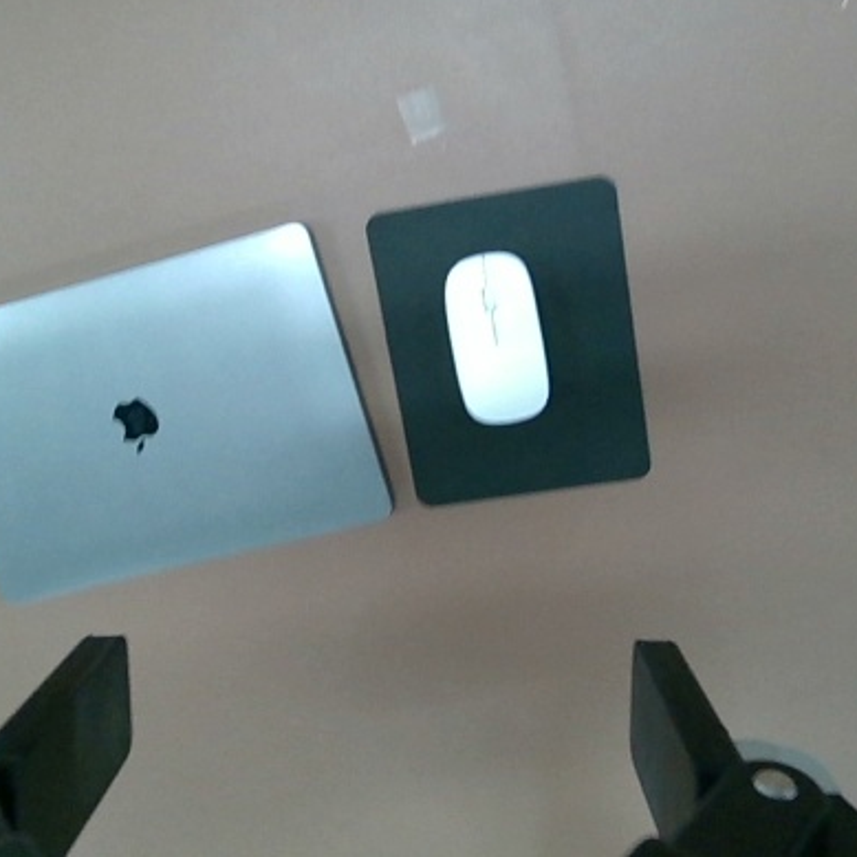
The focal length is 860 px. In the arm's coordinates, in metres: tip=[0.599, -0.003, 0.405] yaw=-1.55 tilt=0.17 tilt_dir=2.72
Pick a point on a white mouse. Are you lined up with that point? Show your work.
White mouse: pixel (490, 300)
Spot straight below the gripper: (465, 282)
Gap right in the picture ≈ 0.016 m
Gap up in the picture ≈ -0.012 m
Picture right, in the arm's axes = (cos(yaw), sin(yaw)) = (cos(-1.55), sin(-1.55)) = (0.021, -1.000)
Picture up, in the arm's axes = (-sin(yaw), cos(yaw)) = (1.000, 0.021)
Move = gap right × picture right + gap up × picture up = 0.016 × (0.021, -1.000) + (-0.012) × (1.000, 0.021) = (-0.012, -0.016) m
Target = tip + move = (0.599, -0.003) + (-0.012, -0.016) = (0.587, -0.019) m
Distance to move = √((-0.012)² + (-0.016)²) = 0.02000 m
Lined up (within 0.02 m)? 0.02000 ≥ 0.02, so no
